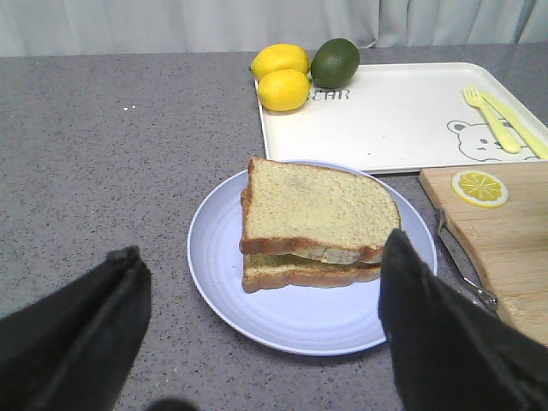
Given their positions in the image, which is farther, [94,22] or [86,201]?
[94,22]

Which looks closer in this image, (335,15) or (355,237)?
(355,237)

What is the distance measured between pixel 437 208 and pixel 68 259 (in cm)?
37.5

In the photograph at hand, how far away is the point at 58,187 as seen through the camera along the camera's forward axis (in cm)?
47.5

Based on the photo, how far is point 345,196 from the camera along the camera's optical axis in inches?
15.48

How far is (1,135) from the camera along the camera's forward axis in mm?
545

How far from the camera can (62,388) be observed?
2.81 inches

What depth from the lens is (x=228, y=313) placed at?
1.098 feet

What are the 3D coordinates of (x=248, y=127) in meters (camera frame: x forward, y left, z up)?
(0.574, 0.036, 0.081)

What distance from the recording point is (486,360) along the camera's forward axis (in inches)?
2.78

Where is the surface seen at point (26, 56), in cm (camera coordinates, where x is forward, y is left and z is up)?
(71.4, 41.9, 21.8)

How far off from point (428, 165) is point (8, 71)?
0.650m

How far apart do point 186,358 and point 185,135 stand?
306 mm

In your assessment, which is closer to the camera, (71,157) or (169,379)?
(169,379)

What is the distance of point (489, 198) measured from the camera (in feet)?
1.466

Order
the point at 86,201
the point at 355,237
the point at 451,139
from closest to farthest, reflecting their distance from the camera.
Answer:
the point at 355,237 < the point at 86,201 < the point at 451,139

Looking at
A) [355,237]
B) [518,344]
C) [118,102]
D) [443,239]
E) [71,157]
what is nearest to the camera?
[518,344]

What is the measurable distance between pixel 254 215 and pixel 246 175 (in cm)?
10.2

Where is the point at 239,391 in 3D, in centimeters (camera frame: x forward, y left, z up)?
(31.3, 2.6, -15.2)

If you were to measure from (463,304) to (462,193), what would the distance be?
40.4 cm

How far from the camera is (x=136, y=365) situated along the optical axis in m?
0.326

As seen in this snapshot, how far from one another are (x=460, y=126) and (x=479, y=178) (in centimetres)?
13.5

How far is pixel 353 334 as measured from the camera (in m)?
0.338
